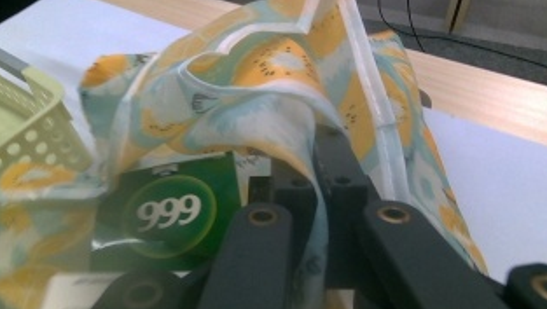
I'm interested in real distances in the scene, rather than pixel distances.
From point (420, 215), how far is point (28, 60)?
0.54m

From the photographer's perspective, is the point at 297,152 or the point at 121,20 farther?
the point at 121,20

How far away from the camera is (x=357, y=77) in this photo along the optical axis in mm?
124

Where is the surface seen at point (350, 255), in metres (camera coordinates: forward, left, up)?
(0.080, -0.016, -0.021)

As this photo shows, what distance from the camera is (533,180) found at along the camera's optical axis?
0.994ft

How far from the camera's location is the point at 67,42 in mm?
481

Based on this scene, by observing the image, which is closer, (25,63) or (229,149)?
(229,149)

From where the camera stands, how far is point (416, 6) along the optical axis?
1.47 meters

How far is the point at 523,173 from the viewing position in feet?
1.01

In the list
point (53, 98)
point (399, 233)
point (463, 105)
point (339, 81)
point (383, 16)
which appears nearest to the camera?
point (399, 233)

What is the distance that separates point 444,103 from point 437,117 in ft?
0.14

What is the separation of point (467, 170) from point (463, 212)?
1.59 inches

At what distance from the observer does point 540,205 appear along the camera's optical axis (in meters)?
0.29

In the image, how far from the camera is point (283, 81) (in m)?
0.11

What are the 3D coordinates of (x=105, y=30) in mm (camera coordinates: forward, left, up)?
(488, 221, 164)

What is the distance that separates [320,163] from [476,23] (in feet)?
5.39

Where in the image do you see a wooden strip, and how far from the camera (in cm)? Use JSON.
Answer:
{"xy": [512, 114], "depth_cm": 36.5}

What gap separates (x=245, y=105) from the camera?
10.7 centimetres
